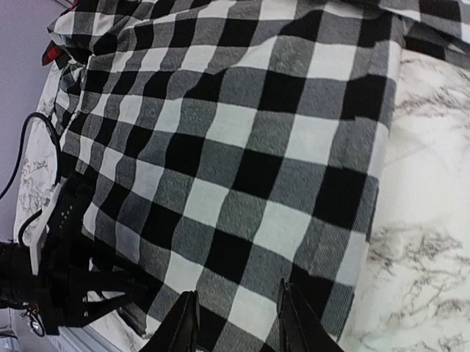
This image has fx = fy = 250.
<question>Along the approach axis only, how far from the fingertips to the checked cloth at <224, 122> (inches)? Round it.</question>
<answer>about 7in</answer>
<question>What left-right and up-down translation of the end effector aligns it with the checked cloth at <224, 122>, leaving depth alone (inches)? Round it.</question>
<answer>left by 0in, up by 1in</answer>
